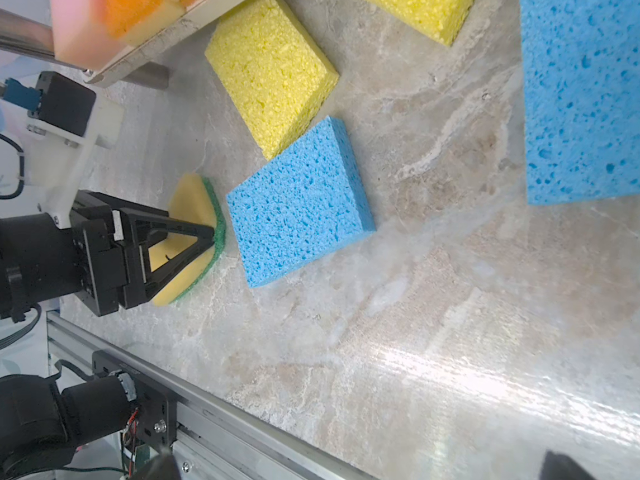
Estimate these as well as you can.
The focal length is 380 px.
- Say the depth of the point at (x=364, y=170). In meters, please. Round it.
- 0.26 m.
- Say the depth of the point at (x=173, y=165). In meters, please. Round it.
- 0.41 m.
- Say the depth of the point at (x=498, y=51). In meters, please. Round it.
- 0.20 m.
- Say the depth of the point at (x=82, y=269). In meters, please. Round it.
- 0.29 m.
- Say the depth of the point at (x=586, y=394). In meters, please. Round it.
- 0.17 m.
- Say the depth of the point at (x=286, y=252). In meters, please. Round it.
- 0.28 m.
